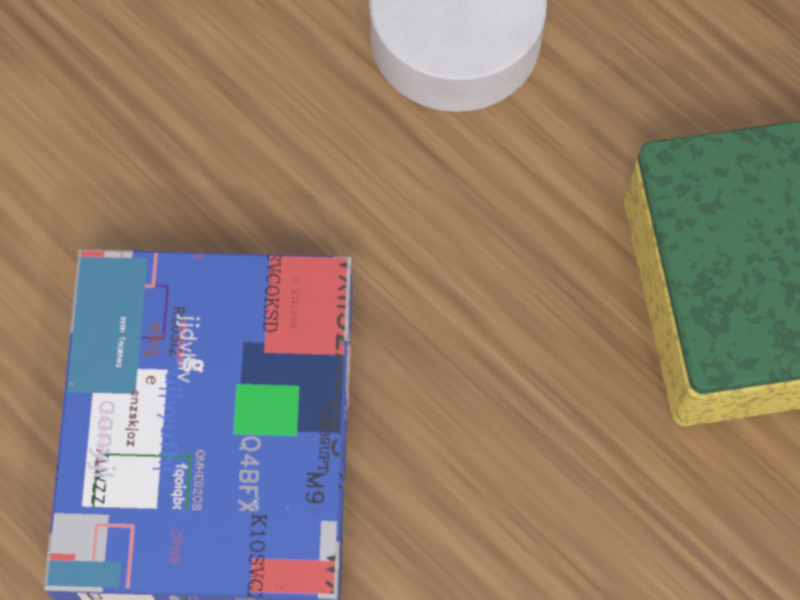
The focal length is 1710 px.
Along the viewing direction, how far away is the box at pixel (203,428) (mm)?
~435 mm
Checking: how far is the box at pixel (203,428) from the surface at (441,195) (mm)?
~104 mm
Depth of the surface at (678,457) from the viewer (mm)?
~463 mm
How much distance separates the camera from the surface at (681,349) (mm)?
~441 mm
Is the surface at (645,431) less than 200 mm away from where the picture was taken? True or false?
False
